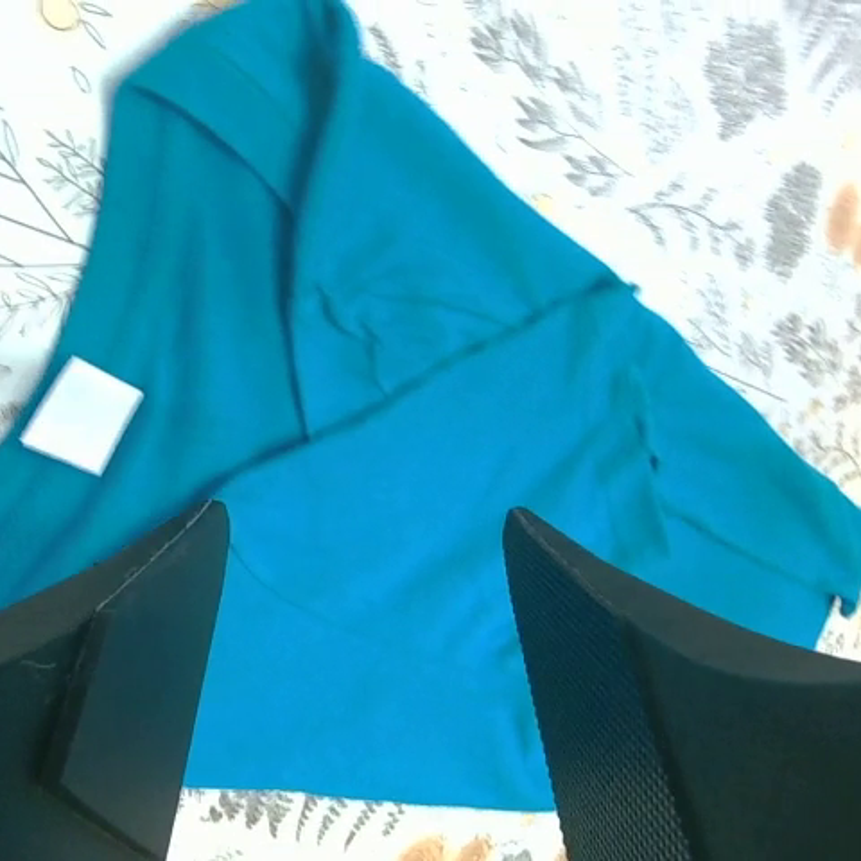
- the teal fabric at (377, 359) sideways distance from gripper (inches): 0.2 to the right
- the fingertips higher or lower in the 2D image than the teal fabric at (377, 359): lower
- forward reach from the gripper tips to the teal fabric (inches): 3.5
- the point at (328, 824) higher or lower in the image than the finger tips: lower
